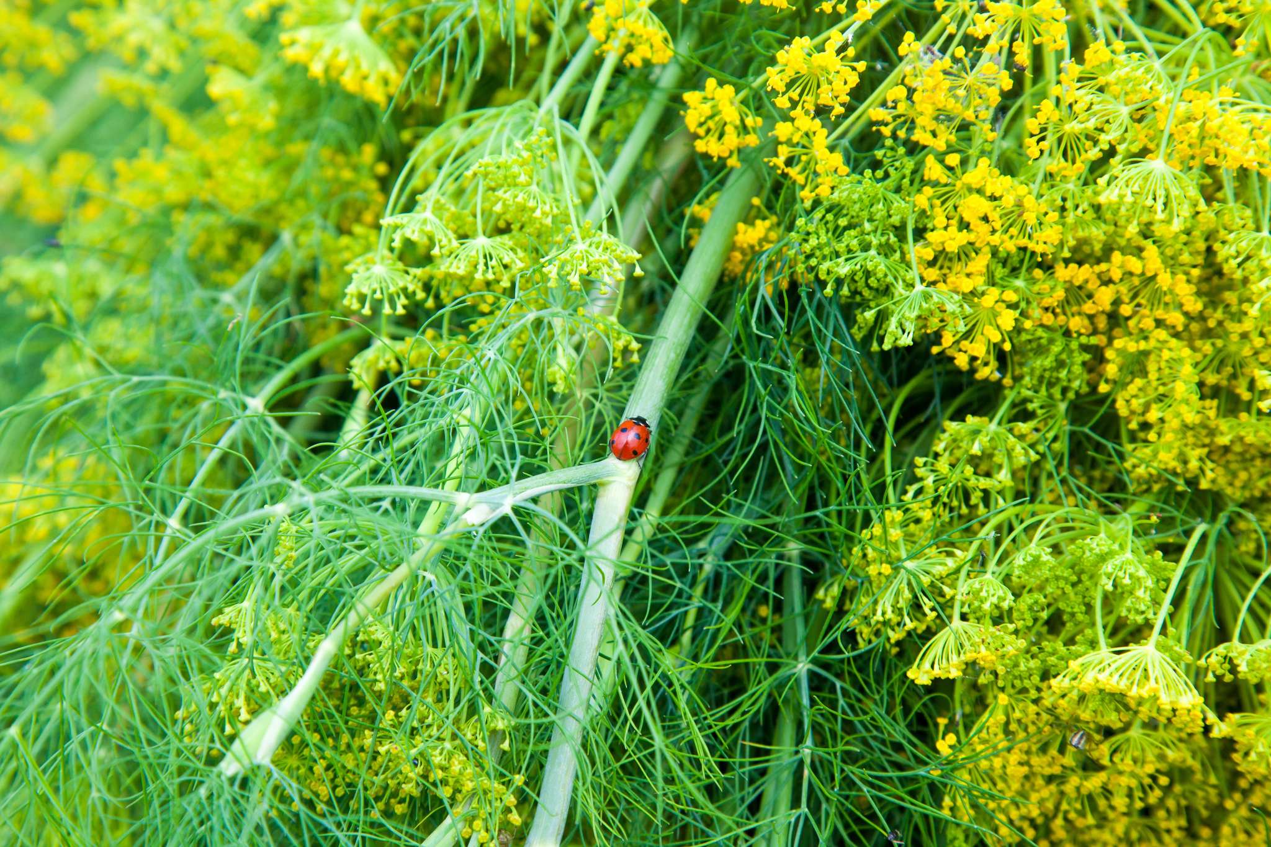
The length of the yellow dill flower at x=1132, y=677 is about 0.025 m.
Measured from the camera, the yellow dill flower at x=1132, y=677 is 0.212 m away.
